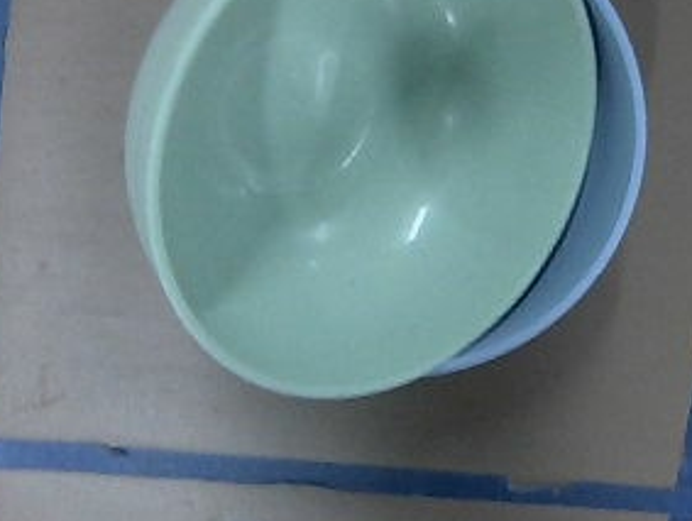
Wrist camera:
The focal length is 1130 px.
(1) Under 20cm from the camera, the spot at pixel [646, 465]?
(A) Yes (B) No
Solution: B
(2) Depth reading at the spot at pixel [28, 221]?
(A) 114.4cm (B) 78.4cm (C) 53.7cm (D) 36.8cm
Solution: D
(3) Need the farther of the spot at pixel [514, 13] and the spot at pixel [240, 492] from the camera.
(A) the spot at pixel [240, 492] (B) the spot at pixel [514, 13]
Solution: A
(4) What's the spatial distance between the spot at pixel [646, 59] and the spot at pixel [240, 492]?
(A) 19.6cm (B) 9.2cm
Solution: A
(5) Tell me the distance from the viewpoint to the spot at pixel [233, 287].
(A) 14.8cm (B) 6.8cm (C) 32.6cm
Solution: C
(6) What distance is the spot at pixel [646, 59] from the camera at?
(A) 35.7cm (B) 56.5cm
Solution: A
